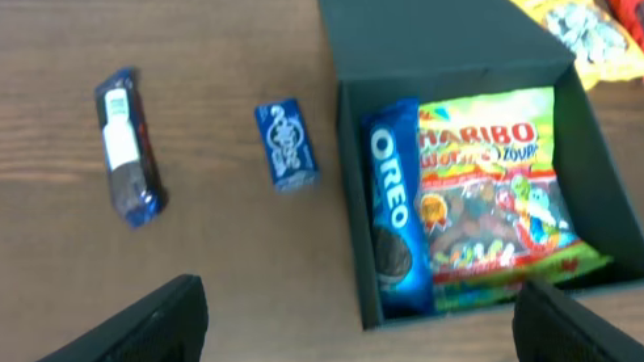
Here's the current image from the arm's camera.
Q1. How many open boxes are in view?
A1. One

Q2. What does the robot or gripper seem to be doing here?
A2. Packing snacks into a box

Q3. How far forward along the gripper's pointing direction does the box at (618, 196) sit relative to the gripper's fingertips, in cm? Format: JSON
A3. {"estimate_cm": 19.8}

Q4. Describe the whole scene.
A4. A dark open box sits on a brown wooden surface, holding a blue Oreo package and a colorful Haribo candy bag. Two small blue-ended packages lie on the surface to the left, and part of a yellow and a red package show at the top right. Dark gripper fingers appear at the bottom corners.

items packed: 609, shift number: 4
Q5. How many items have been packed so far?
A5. 609 items

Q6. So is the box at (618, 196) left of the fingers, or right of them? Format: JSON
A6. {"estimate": "right"}

